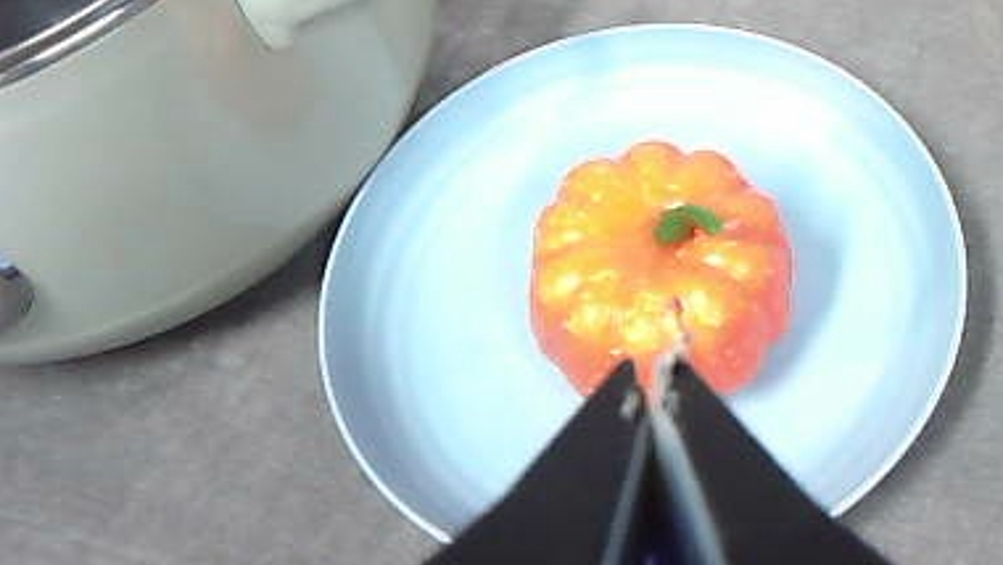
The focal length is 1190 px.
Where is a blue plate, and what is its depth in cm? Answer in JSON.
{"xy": [431, 323], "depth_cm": 38.7}
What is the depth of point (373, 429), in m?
0.353
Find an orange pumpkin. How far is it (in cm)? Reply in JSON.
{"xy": [658, 262], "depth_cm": 33.0}
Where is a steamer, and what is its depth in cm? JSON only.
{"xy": [104, 151], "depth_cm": 31.7}
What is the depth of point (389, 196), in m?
0.400
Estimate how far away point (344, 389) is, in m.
0.358
